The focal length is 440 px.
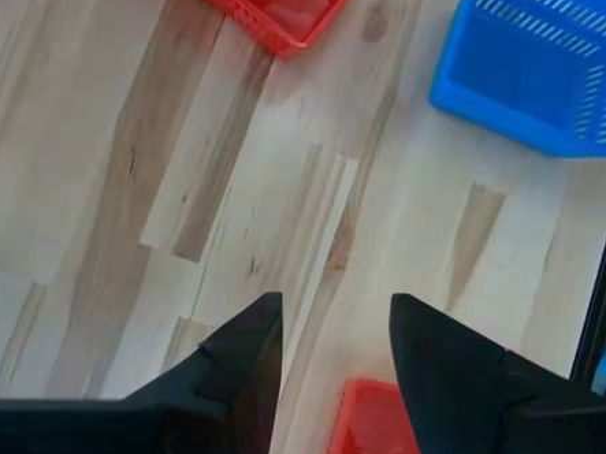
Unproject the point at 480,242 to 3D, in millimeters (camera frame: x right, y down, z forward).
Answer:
(146, 13, 363)

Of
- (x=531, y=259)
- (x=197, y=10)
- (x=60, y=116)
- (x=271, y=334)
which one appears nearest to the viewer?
(x=271, y=334)

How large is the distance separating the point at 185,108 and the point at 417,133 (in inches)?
7.19

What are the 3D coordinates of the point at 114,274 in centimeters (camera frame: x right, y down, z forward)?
(-13.3, 3.3, 31.1)

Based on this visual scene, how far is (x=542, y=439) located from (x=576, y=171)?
1.311 ft

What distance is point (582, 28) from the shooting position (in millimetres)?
358

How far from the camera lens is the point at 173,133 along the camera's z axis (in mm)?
325

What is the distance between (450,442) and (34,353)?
1.014 feet

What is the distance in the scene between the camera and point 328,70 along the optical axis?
0.35m

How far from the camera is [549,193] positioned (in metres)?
0.38

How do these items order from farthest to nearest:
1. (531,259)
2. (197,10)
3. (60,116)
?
1. (531,259)
2. (197,10)
3. (60,116)

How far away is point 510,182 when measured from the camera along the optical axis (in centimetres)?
37.1

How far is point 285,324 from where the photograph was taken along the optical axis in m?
0.33

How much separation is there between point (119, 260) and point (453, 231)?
0.843 ft

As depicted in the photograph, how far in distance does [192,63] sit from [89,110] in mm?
81

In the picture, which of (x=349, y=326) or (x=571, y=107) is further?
(x=571, y=107)

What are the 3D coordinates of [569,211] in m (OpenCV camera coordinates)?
(0.230, -0.014, 0.379)

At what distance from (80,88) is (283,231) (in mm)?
178

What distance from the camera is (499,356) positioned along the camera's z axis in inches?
2.84

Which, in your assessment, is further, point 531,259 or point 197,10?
point 531,259

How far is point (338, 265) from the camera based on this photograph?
340mm

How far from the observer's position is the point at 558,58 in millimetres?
385

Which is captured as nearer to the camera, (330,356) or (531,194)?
(330,356)
